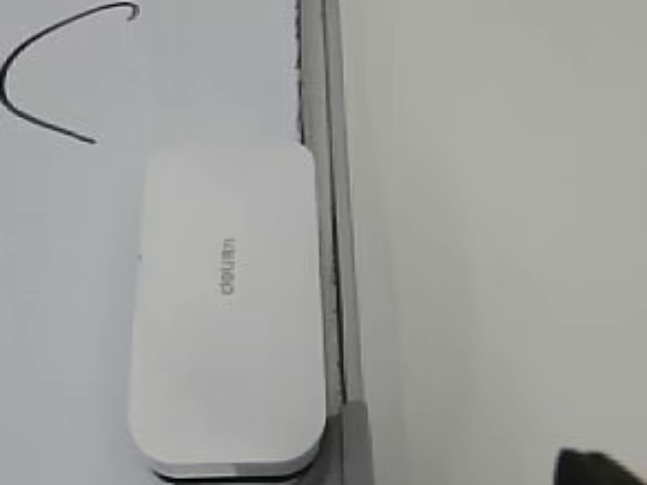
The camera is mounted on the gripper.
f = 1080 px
**Question:** Estimate the camera's range to pixel x=103, y=105.
**Answer:** 44.1 centimetres.

**Question:** Taking depth into account, what's the distance between the eraser at x=224, y=311 and the table at x=621, y=145?
**Answer:** 18.5 centimetres.

**Question:** Tell me the distance between the camera and the table at x=621, y=145.
**Answer:** 43.7 centimetres.

**Question:** Of pixel x=393, y=127 and the eraser at x=224, y=311, which one is farther from the camera?
**Answer:** Pixel x=393, y=127.

**Question:** Between pixel x=23, y=470 and pixel x=213, y=85, which is at greater depth?
**Answer:** Pixel x=213, y=85.

